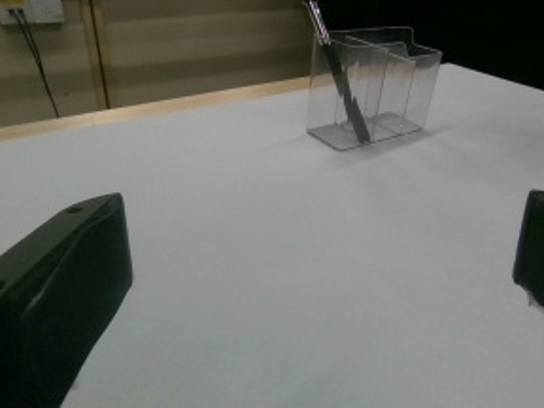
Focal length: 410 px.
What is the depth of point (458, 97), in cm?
56.7
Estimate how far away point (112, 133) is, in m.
0.41
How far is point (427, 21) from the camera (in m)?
1.21
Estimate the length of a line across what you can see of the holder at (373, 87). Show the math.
True size: about 12.2 cm
Opposite edges: (370, 143), (378, 30)
Apparent size = sqrt((378 - 370)^2 + (143 - 30)^2) = 113 px
